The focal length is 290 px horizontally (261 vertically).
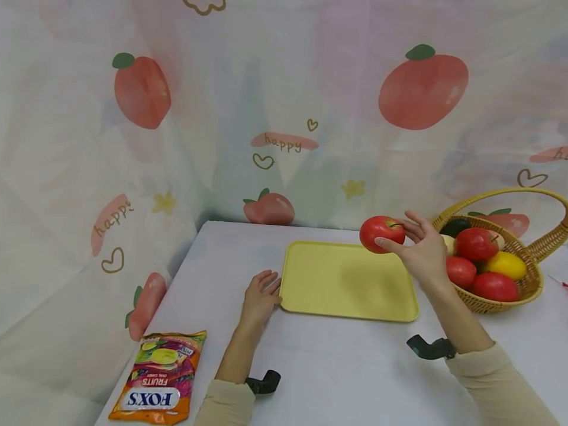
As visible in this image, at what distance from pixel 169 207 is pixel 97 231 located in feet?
0.768

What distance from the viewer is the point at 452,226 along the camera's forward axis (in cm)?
70.3

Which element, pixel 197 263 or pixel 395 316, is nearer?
pixel 395 316

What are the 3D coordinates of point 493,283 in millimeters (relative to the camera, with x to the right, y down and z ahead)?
(424, 159, 567)

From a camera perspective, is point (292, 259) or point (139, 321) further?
point (292, 259)

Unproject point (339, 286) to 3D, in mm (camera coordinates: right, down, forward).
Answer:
(129, 188, 655)

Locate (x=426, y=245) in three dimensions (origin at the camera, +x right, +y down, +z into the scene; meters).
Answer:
(0.234, 0.060, 0.462)

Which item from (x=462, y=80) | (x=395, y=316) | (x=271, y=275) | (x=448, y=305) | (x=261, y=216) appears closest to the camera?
(x=448, y=305)

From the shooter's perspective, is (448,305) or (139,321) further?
(139,321)

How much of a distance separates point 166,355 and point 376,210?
23.47 inches

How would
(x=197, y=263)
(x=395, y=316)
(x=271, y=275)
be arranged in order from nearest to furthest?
(x=395, y=316) < (x=271, y=275) < (x=197, y=263)

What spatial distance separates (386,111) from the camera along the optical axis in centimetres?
55.3

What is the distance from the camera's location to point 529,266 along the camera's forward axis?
0.614 m

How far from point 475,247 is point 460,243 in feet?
0.113

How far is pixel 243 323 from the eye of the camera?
531 millimetres

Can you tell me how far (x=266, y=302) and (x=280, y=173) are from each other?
346 mm

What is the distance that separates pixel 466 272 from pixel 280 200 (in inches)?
18.90

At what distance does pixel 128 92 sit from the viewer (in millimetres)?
555

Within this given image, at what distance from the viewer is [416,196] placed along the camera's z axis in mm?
701

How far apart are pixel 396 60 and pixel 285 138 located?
0.868 feet

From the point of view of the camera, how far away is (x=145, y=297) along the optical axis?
0.614 metres

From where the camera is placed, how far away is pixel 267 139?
65.6 centimetres

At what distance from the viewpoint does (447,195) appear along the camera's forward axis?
68.7cm
